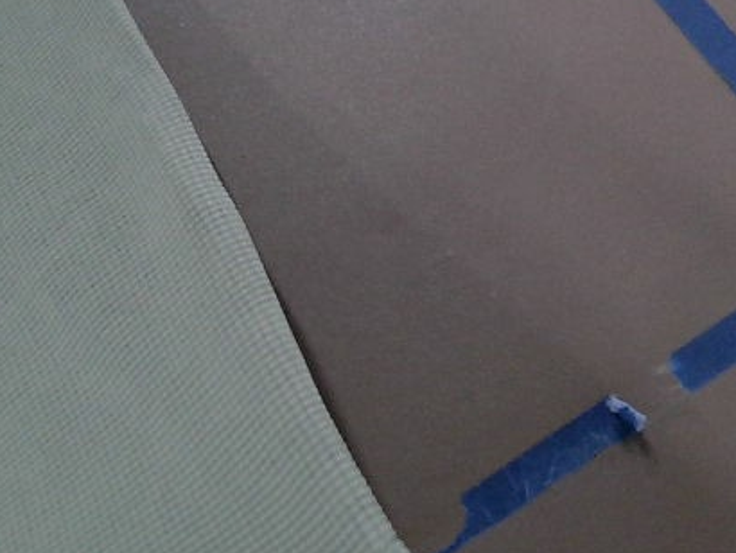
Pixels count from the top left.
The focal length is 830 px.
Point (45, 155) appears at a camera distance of 23.6 centimeters.
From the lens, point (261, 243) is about 22.3 centimeters away.
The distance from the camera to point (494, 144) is 21.6 centimeters.
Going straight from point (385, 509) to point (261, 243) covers 7.5 centimeters.
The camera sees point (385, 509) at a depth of 20.5 centimeters.
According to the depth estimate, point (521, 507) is 20.0 centimeters from the camera.
